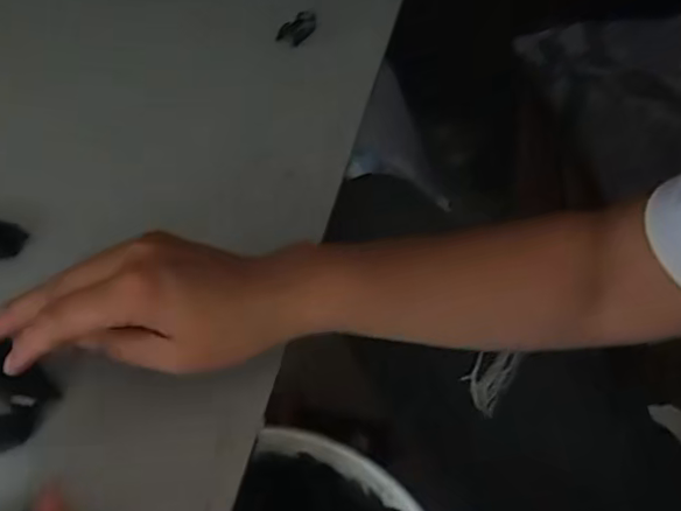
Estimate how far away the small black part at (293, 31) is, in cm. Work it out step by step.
Edge pixels: (277, 41), (312, 11)
Real size ≈ 4.0 cm
Size in pixels = sqrt((312 - 277)^2 + (41 - 11)^2) = 46 px
Focal length ≈ 680 px
Distance = focal length * real size / size in pixels = 680 * 4.0 / 46 = 59.1 cm
